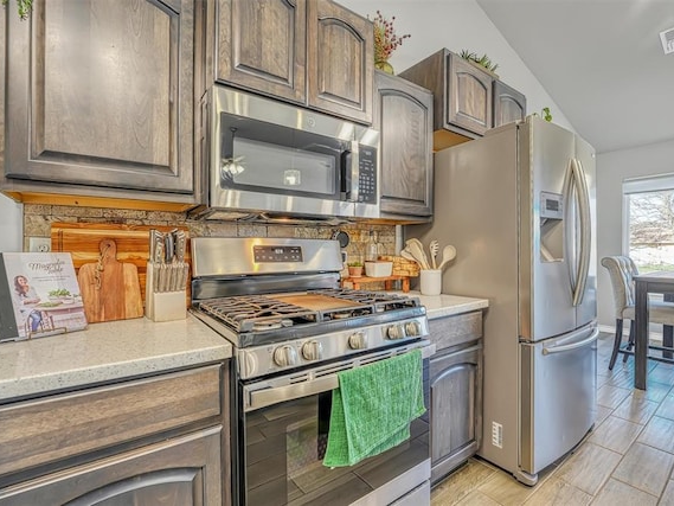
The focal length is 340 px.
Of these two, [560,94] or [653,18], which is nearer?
[653,18]

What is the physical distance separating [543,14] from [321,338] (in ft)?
12.0

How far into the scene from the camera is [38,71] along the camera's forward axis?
1017mm

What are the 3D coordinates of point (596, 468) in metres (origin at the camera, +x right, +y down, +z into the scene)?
(1.39, 1.15, 1.83)

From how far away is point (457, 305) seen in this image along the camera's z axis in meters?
1.69

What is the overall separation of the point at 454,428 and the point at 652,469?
3.67 feet

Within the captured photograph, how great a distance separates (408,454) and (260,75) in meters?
1.64

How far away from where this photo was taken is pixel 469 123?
2.20m

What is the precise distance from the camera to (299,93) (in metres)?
1.46

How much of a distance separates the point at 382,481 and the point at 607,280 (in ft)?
15.1

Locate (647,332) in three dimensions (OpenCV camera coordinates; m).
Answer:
(2.57, 0.66, 2.82)

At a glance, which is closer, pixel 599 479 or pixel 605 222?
pixel 599 479

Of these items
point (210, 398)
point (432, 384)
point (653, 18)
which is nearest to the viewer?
point (210, 398)

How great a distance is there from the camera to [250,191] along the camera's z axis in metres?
1.32

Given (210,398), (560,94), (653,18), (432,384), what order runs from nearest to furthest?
1. (210,398)
2. (432,384)
3. (653,18)
4. (560,94)

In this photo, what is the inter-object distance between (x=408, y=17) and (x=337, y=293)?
2.17 m

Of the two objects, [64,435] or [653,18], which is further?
[653,18]

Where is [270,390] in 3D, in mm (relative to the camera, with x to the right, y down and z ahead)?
(-196, 407, 1006)

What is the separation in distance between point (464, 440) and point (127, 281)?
1.78 m

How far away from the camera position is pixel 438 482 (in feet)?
5.62

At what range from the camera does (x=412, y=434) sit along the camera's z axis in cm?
140

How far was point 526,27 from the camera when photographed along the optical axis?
324 centimetres

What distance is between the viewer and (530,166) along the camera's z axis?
65.6 inches
